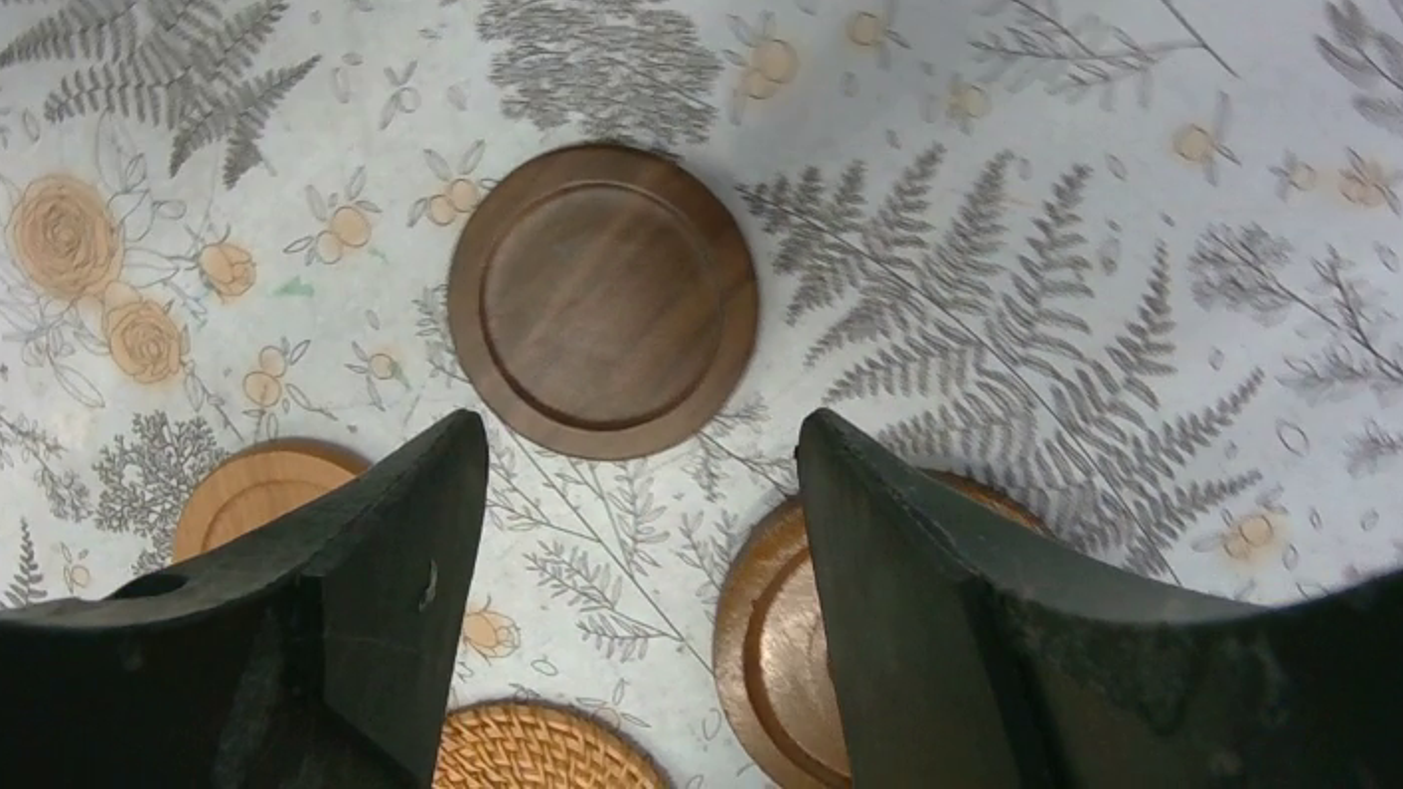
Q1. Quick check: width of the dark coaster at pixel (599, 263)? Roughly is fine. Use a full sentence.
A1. The estimated width of the dark coaster at pixel (599, 263) is 9 centimetres.

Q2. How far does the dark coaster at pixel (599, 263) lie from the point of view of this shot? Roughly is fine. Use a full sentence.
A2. The dark coaster at pixel (599, 263) has a depth from the camera of 24 centimetres.

